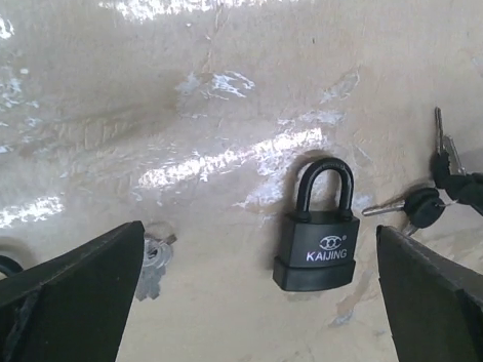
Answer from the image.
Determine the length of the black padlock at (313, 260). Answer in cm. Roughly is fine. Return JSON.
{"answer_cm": 9}
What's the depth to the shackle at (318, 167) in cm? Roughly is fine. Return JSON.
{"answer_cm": 26}
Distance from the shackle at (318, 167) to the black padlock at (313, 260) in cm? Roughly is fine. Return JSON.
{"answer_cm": 6}
